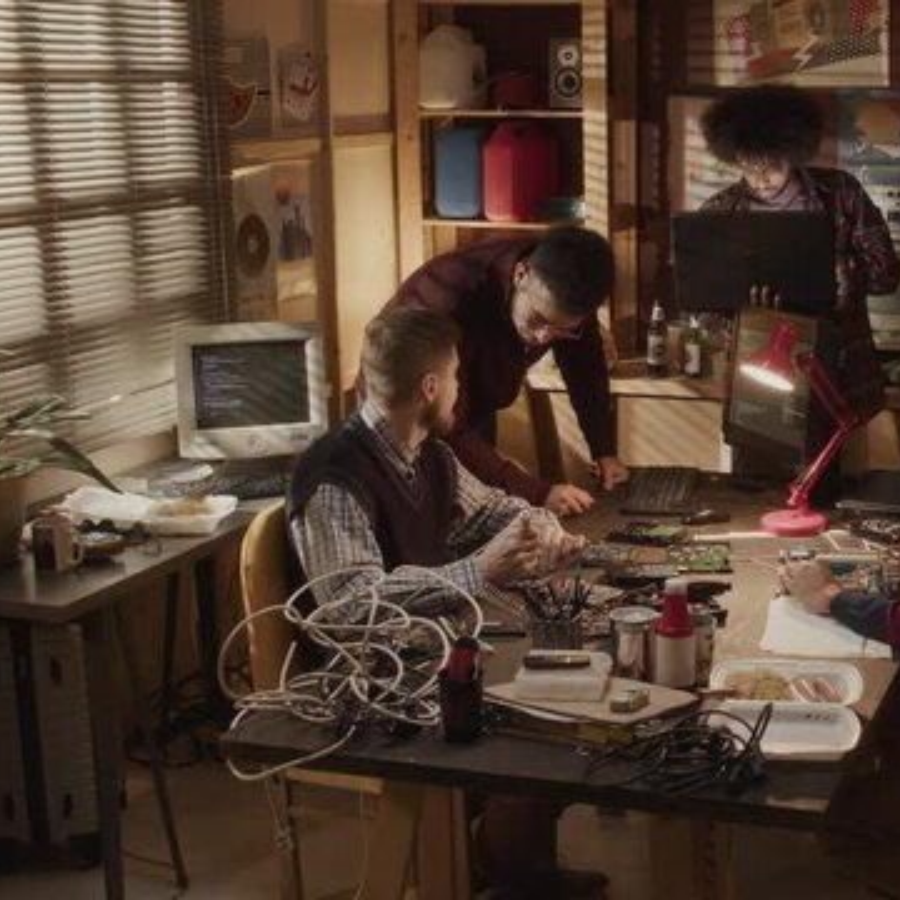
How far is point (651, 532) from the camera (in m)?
3.645
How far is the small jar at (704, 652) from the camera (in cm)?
277.3
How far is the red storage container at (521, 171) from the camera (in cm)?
575.0
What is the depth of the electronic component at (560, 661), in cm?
269.7
